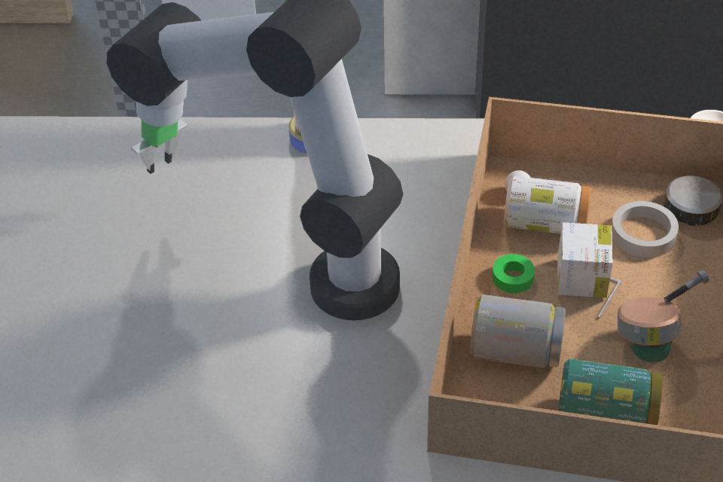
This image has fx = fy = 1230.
The distance between the lens and the jar at pixel <517, 331> is 1.7m.
The estimated distance from point <21, 62> to the bolt at pixel <687, 286> is 2.6m.
The camera sees point <21, 62> at a depth of 3.8m.
From the viewpoint of this photo, point <690, 103> is 3.3m away.
Behind point <178, 79>, at a greater camera distance, sits point <418, 25>, by 1.7m.
The jar at pixel <517, 331> and point <559, 171> are 0.4m apart.
Looking at the bolt at pixel <687, 286> and point <559, 171>, what sits nearer the lens is the bolt at pixel <687, 286>.
